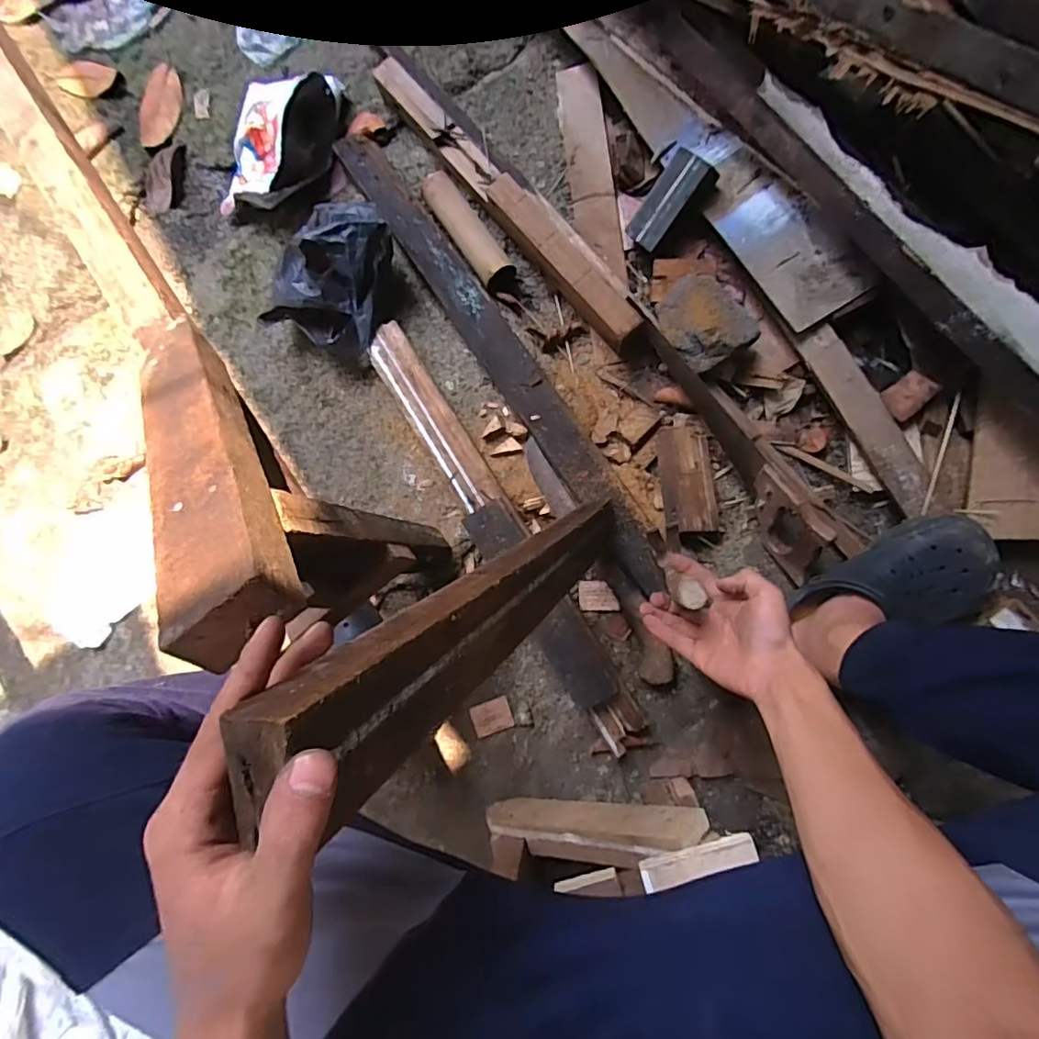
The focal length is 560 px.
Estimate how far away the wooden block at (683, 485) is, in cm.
74.4
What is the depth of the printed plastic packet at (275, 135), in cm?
82.4
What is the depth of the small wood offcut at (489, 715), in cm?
76.5
